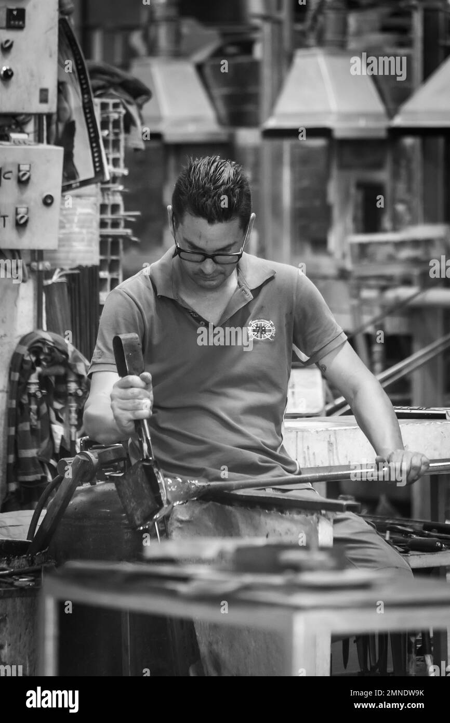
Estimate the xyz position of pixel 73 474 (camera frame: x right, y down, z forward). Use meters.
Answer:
(-0.44, 0.33, 3.09)

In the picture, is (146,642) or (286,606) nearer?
(286,606)

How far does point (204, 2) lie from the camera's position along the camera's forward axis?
10.5m

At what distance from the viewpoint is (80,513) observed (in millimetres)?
3057

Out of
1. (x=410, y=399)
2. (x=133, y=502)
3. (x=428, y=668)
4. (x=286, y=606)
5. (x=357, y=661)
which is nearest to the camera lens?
(x=286, y=606)

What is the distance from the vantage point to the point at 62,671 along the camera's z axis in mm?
3035

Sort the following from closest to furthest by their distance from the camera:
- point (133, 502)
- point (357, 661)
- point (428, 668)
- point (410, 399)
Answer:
point (133, 502) → point (428, 668) → point (357, 661) → point (410, 399)

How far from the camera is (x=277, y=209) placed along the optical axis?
32.2ft

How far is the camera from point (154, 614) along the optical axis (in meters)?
2.88

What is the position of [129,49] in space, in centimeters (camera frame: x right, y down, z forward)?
(-96, -314, 1071)

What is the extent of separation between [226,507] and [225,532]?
0.07 metres

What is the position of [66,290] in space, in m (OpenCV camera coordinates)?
(-0.66, -0.30, 4.43)

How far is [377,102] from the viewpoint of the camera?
9.71 m

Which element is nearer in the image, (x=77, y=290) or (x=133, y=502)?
(x=133, y=502)

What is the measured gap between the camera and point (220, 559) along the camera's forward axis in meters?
2.54

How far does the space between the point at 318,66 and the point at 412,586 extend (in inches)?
317

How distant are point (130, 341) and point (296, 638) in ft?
3.69

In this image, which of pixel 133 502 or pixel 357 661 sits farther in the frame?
pixel 357 661

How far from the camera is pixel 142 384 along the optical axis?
261 centimetres

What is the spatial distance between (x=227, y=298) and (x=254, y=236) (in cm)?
650

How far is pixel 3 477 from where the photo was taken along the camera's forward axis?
164 inches

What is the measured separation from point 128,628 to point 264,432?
2.27 feet

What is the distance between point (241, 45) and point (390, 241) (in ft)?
8.41
